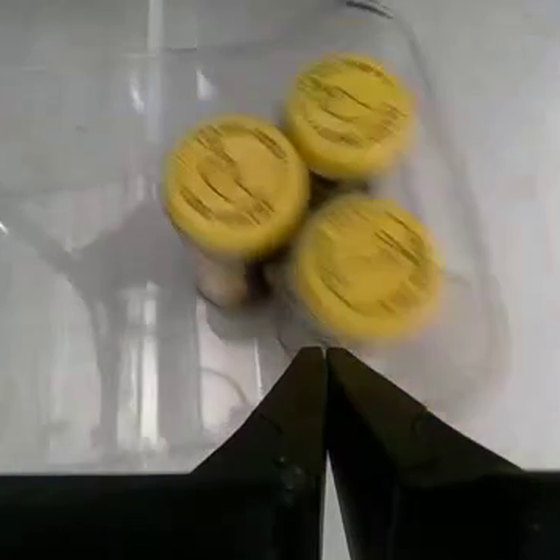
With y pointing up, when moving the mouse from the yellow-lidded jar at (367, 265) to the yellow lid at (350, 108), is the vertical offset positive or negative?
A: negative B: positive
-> B: positive
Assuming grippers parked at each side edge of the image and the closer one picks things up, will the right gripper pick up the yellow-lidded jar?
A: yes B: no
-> A: yes
